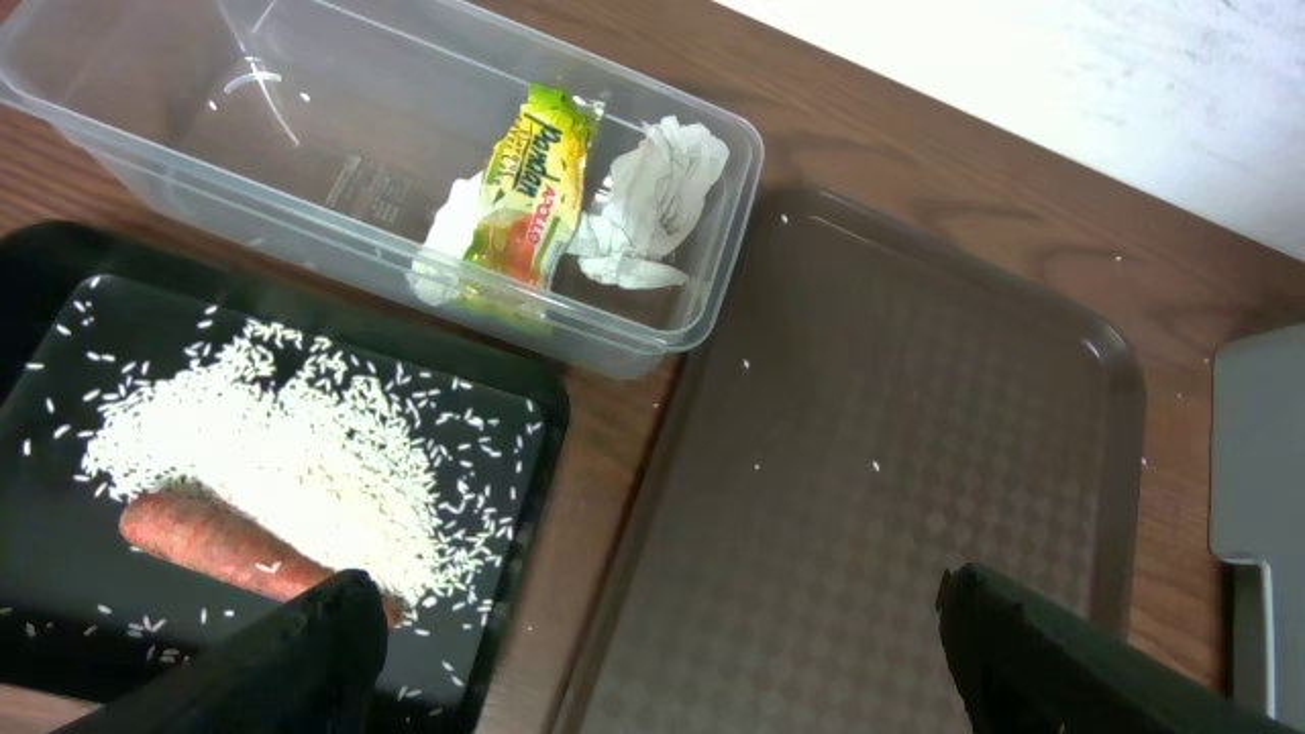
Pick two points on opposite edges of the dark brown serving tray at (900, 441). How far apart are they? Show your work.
Physical span ~ 30.6 cm
Edges: (657, 449), (1125, 619)
Span in pixels = sqrt((1125 - 657)**2 + (619 - 449)**2) = 498 px
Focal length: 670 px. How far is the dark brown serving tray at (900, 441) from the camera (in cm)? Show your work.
Depth = focal length * physical span / span in pixels = 670 * 30.6 / 498 = 41.2 cm
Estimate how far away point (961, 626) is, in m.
0.09
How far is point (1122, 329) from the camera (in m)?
0.47
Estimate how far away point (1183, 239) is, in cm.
51.3
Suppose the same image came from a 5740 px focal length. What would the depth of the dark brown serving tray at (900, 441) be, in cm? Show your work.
Depth = focal length * physical span / span in pixels = 5740 * 30.6 / 498 = 352.7 cm
